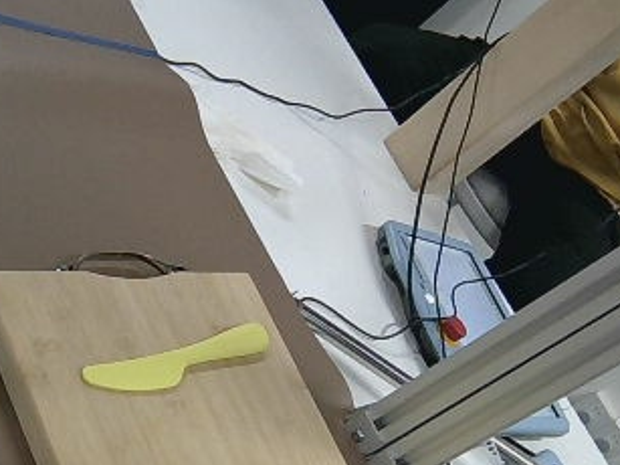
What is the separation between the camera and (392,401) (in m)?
0.669

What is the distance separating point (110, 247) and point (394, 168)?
78.3 cm

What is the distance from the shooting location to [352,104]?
1.392 metres

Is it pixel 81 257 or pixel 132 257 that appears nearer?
pixel 81 257

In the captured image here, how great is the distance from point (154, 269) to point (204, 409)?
12.0cm

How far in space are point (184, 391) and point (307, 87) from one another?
0.804 m

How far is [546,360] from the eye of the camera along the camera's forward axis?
0.608 meters

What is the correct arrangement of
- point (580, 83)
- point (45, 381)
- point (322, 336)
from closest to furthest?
point (45, 381), point (322, 336), point (580, 83)

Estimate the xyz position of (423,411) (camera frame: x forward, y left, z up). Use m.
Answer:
(0.654, -0.080, -0.126)

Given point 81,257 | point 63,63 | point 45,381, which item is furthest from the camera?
point 63,63

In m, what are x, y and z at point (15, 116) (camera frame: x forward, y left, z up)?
(0.640, 0.202, 0.079)

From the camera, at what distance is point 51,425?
0.475 m

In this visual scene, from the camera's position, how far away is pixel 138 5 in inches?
42.86

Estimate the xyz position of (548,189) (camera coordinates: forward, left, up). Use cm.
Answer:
(163.6, -40.7, 7.3)

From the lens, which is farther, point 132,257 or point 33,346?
point 132,257

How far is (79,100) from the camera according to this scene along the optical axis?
2.320 feet

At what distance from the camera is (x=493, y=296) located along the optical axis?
4.133 feet

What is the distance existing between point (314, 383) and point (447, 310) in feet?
1.549

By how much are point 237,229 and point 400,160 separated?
0.655 metres

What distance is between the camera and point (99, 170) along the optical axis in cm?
67.0

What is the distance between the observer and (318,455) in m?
0.622

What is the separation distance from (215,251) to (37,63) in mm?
190

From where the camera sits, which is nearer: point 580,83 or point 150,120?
point 150,120
